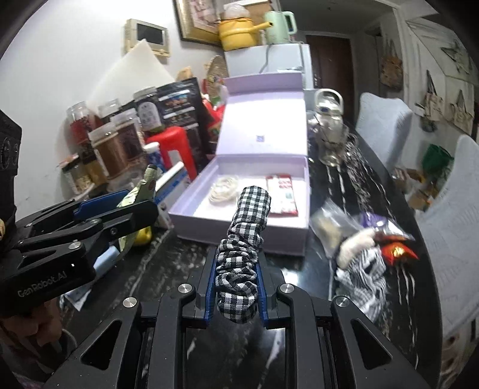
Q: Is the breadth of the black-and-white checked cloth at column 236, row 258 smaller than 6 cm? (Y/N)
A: Y
